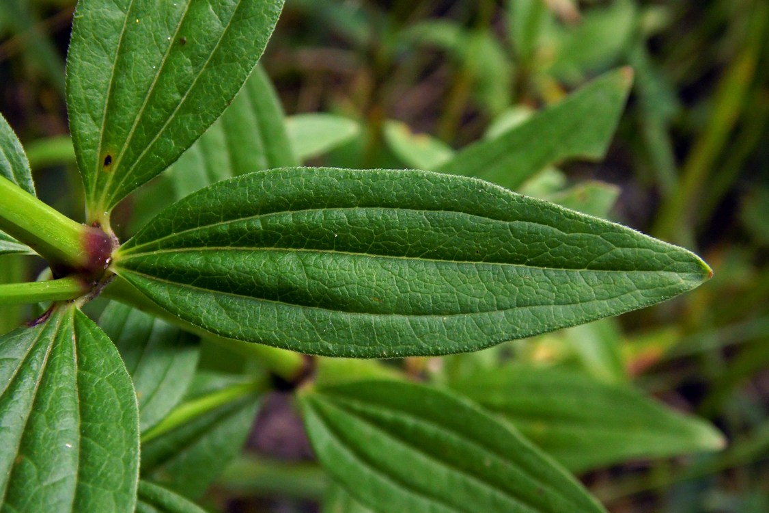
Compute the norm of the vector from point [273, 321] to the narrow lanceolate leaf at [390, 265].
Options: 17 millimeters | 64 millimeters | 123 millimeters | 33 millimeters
17 millimeters

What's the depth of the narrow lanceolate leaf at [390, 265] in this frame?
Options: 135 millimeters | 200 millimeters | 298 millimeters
135 millimeters

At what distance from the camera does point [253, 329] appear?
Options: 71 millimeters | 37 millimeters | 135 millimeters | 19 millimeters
135 millimeters

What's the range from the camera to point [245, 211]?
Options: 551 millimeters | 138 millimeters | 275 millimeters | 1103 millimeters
138 millimeters

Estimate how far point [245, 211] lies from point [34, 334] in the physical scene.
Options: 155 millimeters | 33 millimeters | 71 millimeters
33 millimeters

